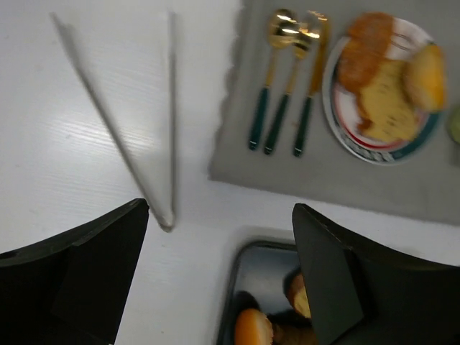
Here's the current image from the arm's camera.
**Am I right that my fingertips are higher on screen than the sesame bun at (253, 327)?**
yes

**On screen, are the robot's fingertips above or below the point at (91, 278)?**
above

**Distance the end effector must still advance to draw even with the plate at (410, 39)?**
315 millimeters

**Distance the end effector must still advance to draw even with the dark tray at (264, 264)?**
77 millimeters

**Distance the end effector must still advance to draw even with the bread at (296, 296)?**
39 millimeters

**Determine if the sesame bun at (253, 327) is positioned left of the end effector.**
no

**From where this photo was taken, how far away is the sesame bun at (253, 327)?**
368 millimeters

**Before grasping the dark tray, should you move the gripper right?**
yes

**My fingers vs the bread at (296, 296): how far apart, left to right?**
right by 100 millimeters

